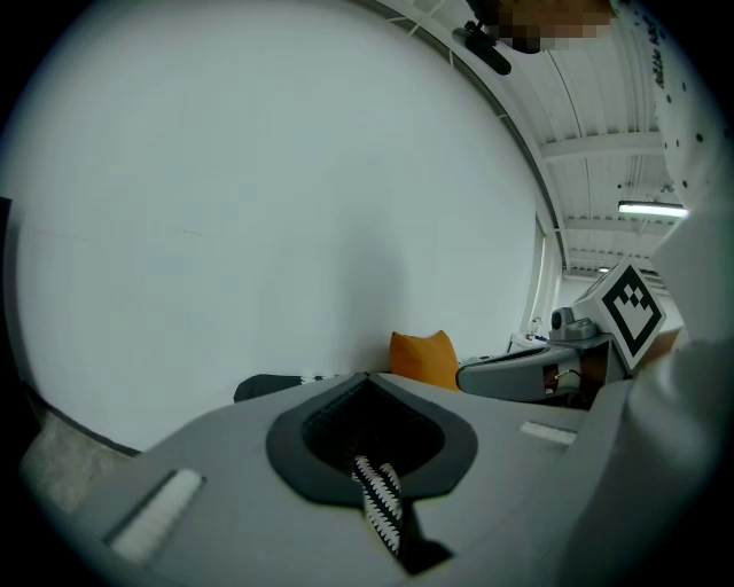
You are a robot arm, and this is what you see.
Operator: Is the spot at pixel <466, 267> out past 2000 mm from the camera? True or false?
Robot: false
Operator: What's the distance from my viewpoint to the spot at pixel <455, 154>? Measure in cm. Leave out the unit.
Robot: 68.5
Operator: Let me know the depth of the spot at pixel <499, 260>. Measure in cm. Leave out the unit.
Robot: 97.8
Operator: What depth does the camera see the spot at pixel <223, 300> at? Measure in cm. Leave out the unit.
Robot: 37.1
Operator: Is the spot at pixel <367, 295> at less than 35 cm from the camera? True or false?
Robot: false
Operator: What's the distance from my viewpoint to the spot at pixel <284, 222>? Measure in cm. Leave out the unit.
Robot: 42.0
